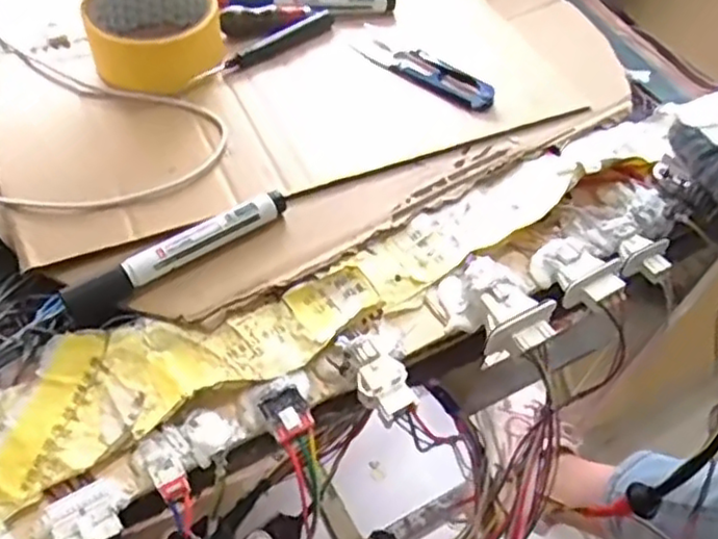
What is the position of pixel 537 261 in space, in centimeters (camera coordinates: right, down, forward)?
(10.5, -0.5, 40.8)

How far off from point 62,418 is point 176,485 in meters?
0.067

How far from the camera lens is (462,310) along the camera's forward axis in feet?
1.266

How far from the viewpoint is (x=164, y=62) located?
46.7 centimetres

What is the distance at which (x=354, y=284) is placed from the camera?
38.6cm

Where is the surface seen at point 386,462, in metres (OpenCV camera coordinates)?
(0.045, 0.318, 1.143)

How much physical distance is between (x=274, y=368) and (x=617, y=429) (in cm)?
95.8

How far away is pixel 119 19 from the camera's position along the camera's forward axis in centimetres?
49.7

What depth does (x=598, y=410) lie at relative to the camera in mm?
1148

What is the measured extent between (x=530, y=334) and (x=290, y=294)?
13.1 centimetres

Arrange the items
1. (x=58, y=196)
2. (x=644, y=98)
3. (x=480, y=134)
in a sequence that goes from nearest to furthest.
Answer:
(x=58, y=196)
(x=480, y=134)
(x=644, y=98)

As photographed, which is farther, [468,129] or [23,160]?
[468,129]

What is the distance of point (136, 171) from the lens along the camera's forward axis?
1.416 ft

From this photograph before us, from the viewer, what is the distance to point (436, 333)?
38.4cm

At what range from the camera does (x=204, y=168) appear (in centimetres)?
43.3

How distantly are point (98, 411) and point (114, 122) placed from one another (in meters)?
0.204

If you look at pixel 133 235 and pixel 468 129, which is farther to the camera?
pixel 468 129

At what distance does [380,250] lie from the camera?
0.408 metres

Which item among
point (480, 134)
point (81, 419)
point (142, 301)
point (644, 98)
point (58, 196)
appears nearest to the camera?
point (81, 419)

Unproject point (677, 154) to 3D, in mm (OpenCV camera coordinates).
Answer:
(196, -71, 426)

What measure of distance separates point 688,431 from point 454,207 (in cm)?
87.9

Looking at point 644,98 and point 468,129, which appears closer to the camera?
point 468,129

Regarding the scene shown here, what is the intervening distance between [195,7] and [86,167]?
154 millimetres
